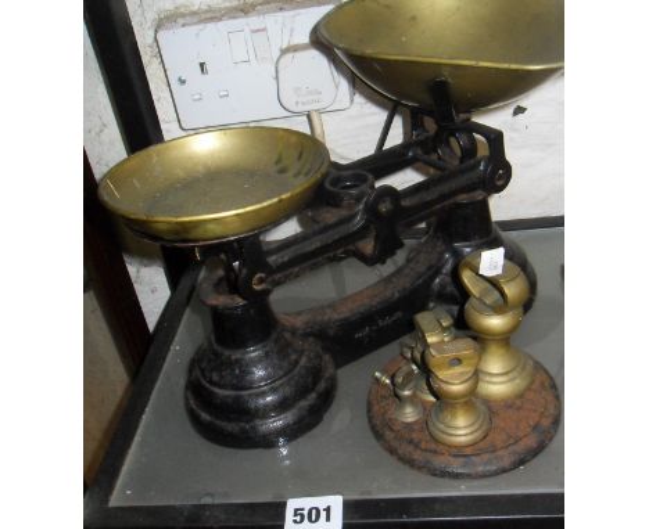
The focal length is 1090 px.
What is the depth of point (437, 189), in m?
0.698
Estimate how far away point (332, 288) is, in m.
0.864
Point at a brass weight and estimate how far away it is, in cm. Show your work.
Pixel: (497, 327)
Edge pixels: (480, 252), (506, 398)
Size in pixels = sqrt((506 - 480)^2 + (398 - 252)^2) = 148 px
Actual size: about 9.1 cm
Depth = focal length * actual size / size in pixels = 1090 * 9.1 / 148 = 67.0 cm
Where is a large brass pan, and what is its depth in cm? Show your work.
Pixel: (215, 183)
Edge pixels: (104, 202), (329, 161)
Size in pixels = sqrt((329 - 104)^2 + (202 - 161)^2) = 229 px
Actual size: about 14.1 cm
Depth = focal length * actual size / size in pixels = 1090 * 14.1 / 229 = 67.1 cm
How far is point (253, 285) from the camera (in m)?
0.657
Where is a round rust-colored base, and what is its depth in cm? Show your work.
Pixel: (483, 456)
Edge pixels: (375, 435), (558, 425)
Size in pixels = sqrt((558 - 375)^2 + (435 - 425)^2) = 183 px
Actual size: about 11.2 cm
Depth = focal length * actual size / size in pixels = 1090 * 11.2 / 183 = 66.7 cm
